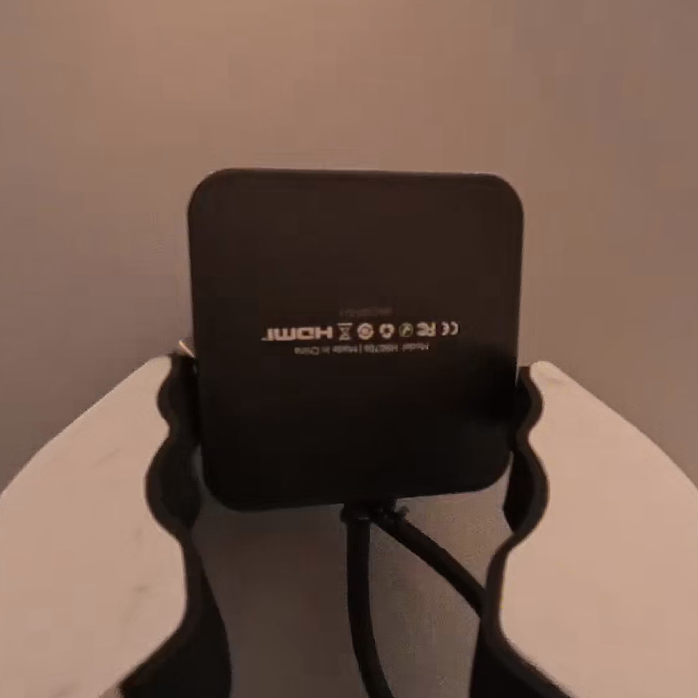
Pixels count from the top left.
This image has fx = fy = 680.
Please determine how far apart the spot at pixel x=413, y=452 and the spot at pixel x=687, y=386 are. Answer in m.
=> ~0.132 m.
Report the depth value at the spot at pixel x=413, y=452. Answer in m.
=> ~0.128 m.
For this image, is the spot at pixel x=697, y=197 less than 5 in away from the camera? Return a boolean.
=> False
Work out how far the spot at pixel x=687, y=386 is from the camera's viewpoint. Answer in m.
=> ~0.217 m.
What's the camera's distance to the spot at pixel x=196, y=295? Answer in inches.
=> ~4.6 in.
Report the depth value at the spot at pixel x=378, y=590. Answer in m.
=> ~0.183 m.
